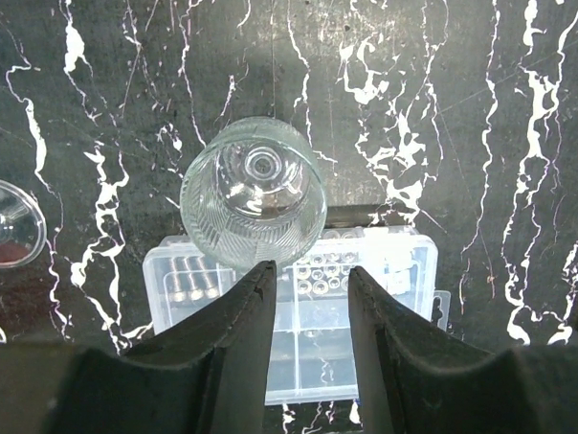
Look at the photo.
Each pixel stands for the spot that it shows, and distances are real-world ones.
The spot at (26,235) and the spot at (488,297): distance?
Answer: Around 37.1 cm
distance camera the spot at (78,354)
Answer: Around 3.5 cm
Estimate how far from the lens the spot at (339,43) is.
Answer: Around 27.4 cm
